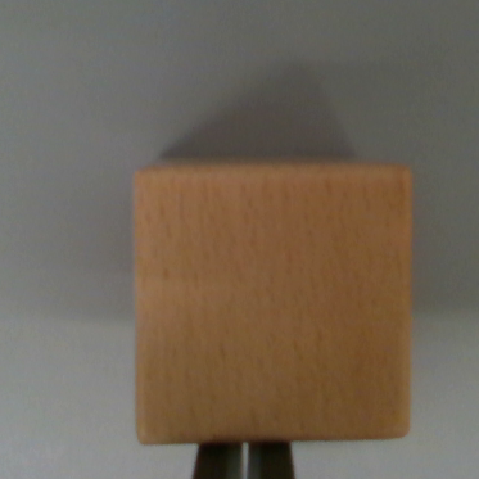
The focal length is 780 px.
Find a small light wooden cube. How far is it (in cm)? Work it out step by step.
Location: (272, 266)
Edge pixels: (272, 163), (275, 439)
Apparent span = √((275 − 272)² + (439 − 163)²) = 276 px
True span ≈ 4.2 cm
Distance = focal length × true span / apparent span = 780 × 4.2 / 276 = 11.9 cm
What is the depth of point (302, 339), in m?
0.118
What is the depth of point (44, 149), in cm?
15.8
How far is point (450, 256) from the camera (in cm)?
16.5
